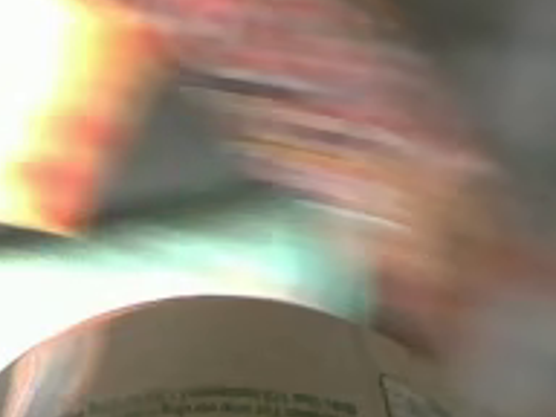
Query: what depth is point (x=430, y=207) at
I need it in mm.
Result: 281 mm, roughly.
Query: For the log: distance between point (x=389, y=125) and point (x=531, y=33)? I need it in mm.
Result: Around 60 mm.
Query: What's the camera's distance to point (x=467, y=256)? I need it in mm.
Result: Looks like 297 mm.
